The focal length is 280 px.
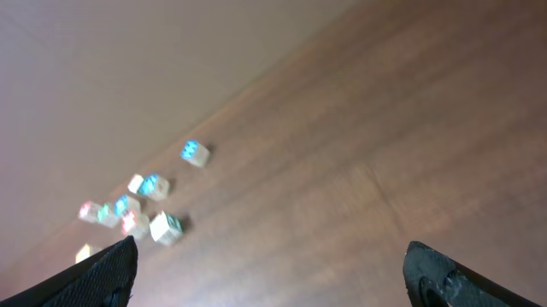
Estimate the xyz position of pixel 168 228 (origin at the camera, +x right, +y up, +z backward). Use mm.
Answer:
(-144, -108, -391)

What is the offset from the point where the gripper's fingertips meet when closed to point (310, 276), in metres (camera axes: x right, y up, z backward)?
(0.039, -0.086, -0.174)

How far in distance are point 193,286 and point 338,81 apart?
335 millimetres

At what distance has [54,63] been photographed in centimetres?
43.0

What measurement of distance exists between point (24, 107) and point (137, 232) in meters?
0.28

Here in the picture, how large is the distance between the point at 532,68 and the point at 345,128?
182mm

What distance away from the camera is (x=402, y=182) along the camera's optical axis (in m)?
0.27

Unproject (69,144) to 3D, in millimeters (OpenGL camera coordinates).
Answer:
(-388, 15, -530)

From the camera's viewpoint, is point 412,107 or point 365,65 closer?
point 412,107

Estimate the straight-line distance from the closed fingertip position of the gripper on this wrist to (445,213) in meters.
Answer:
0.20

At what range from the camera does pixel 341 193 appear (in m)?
0.30

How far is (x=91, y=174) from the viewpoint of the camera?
1.937 feet

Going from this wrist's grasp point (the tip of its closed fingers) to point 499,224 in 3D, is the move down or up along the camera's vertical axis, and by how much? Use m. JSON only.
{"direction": "down", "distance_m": 0.021}

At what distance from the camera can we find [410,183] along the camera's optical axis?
0.26 m

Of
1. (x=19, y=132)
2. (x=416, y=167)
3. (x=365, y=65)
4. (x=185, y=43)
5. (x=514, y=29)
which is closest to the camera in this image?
(x=416, y=167)

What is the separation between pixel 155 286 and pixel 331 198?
0.27 meters

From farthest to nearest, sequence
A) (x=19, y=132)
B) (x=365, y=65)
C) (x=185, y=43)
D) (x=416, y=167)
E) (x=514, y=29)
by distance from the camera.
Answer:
1. (x=19, y=132)
2. (x=185, y=43)
3. (x=365, y=65)
4. (x=514, y=29)
5. (x=416, y=167)

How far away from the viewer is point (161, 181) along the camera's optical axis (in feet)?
1.58

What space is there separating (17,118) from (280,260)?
20.06 inches

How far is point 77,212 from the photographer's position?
65.5 cm

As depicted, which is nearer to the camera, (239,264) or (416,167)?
(416,167)

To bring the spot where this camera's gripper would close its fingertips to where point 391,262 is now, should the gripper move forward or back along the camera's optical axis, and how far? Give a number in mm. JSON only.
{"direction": "forward", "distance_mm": 143}

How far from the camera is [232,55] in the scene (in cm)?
49.3

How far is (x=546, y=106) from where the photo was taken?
0.24 meters

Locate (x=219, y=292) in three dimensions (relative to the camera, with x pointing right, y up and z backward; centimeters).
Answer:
(-5.9, -16.2, -31.7)

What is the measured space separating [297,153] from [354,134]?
0.08 meters

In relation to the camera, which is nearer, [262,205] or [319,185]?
[319,185]
